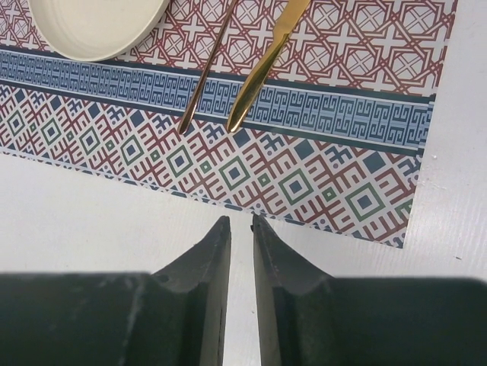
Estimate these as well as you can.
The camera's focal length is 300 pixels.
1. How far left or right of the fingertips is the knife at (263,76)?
Close to 2.0 centimeters to the right.
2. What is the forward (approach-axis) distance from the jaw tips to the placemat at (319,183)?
9.4 centimeters in the pointing direction.
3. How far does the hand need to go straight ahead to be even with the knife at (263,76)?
Something like 18.2 centimeters.
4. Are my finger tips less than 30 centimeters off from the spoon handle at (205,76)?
yes
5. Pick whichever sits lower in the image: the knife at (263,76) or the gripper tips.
The gripper tips are lower in the image.
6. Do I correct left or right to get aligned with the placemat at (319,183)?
My answer: right.
